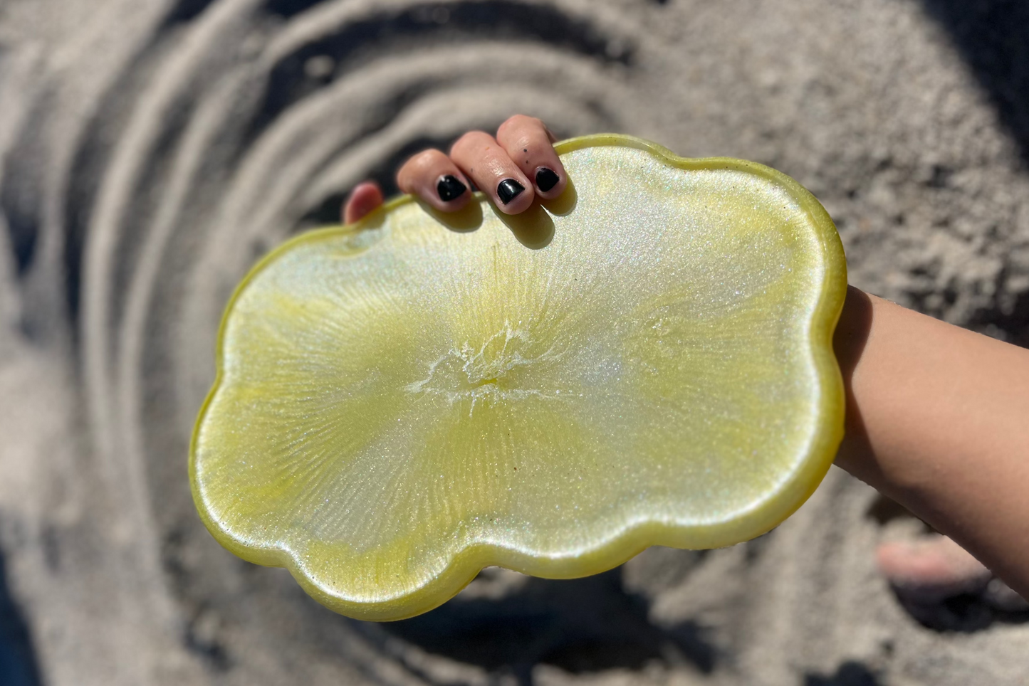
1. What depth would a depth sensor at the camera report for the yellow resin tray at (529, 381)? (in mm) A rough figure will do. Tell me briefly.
Roughly 252 mm.
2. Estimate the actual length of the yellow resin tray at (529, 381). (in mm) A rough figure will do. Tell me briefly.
Estimated 215 mm.
